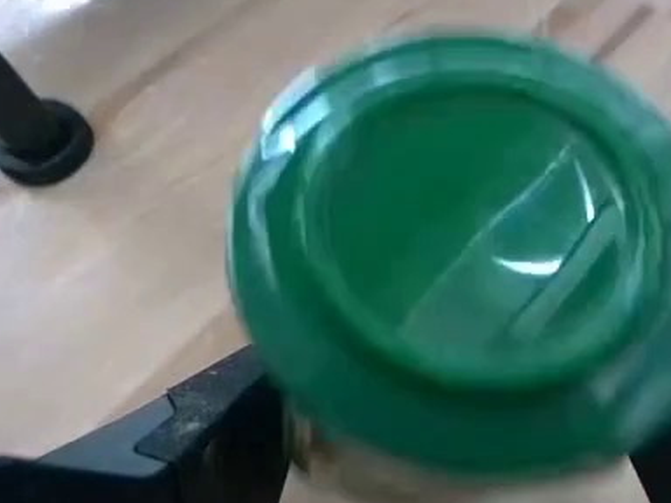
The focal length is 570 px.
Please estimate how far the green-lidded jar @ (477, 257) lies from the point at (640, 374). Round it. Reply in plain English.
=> approx 1 inch
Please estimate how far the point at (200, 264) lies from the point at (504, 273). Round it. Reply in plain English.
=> approx 5 inches
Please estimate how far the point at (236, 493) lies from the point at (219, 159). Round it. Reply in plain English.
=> approx 5 inches
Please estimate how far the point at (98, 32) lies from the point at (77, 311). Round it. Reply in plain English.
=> approx 4 inches
